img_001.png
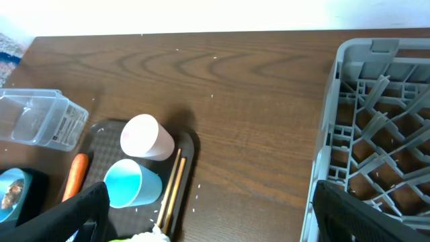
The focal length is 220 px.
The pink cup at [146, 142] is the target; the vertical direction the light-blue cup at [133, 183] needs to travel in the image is up.
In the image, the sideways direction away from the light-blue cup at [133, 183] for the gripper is right.
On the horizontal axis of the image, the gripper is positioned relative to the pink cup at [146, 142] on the right.
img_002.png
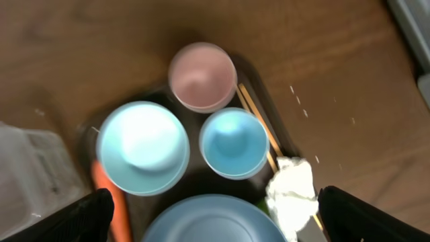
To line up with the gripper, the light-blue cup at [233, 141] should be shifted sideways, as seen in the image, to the left.
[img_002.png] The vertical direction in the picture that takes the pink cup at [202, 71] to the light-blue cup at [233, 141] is down.
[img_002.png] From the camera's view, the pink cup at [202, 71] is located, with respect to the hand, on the left.
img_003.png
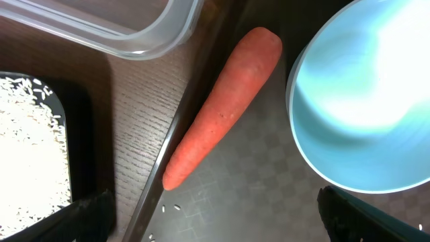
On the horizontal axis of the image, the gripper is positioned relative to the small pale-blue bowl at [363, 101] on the left.
